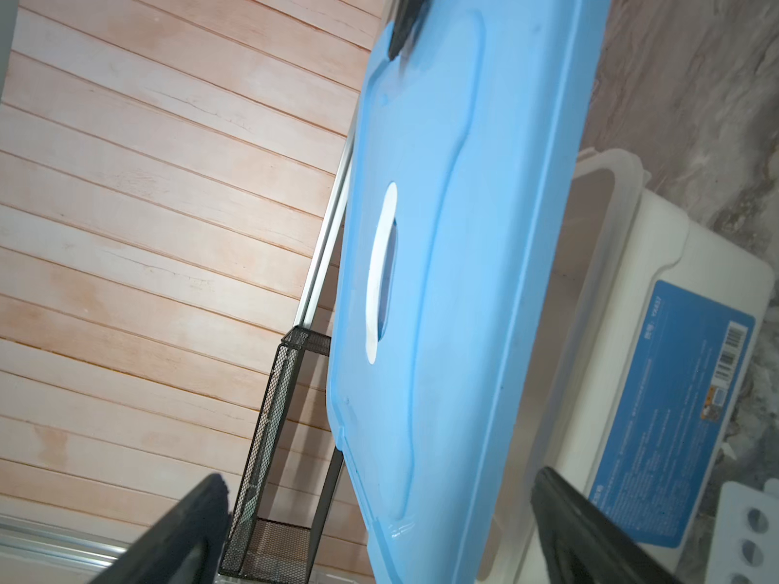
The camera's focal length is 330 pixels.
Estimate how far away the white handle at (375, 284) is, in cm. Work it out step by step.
True size ~ 10.9 cm
Endpoints: (366, 354), (389, 184)
Size in pixels = sqrt((389 - 366)**2 + (354 - 184)**2) = 172 px
Depth = focal length * true size / size in pixels = 330 * 10.9 / 172 = 20.9 cm
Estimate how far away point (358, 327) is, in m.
0.27
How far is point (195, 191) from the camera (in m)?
0.56
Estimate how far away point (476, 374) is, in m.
0.11
